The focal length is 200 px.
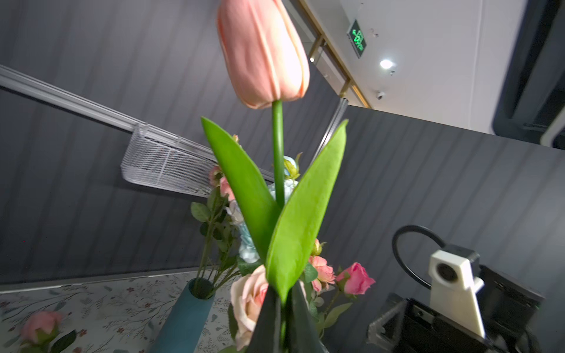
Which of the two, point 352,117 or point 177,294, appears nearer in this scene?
point 177,294

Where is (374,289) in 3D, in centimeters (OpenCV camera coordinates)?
(36.0, 41.1, 77.4)

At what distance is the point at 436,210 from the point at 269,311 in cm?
83.9

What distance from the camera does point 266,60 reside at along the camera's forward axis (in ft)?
0.27

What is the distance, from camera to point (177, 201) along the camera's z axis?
2.286ft

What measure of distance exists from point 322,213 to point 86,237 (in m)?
0.77

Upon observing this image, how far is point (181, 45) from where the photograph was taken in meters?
0.53

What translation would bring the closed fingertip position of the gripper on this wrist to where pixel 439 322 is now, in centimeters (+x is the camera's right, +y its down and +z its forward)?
(18.5, 10.9, 13.8)

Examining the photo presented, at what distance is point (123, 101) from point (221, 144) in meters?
0.59

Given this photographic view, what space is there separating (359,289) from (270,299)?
34.4 centimetres

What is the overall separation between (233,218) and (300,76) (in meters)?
0.39

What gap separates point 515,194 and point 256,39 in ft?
2.88

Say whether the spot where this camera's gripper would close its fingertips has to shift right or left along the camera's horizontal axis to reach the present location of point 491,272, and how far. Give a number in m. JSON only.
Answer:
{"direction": "right", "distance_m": 0.272}

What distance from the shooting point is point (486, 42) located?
161.0 cm

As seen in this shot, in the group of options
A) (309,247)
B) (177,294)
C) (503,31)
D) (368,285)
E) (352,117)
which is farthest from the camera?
(503,31)

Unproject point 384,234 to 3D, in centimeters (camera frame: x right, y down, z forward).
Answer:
(40.8, 21.5, 79.1)

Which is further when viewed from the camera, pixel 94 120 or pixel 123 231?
pixel 123 231

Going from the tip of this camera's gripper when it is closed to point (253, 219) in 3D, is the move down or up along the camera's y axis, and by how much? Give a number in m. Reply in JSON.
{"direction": "up", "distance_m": 0.034}

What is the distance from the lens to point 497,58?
169.0 centimetres

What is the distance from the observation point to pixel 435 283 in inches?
9.45

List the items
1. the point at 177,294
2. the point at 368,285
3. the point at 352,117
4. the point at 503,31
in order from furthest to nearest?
1. the point at 503,31
2. the point at 352,117
3. the point at 177,294
4. the point at 368,285

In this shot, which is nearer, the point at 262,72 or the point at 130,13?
the point at 262,72

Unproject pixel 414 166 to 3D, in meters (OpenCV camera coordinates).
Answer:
(0.514, -0.036, 0.773)

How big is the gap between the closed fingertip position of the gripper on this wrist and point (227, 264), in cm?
42.7

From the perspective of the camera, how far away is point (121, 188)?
57.3 cm

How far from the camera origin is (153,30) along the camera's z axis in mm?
484

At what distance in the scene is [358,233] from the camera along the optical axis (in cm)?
85.8
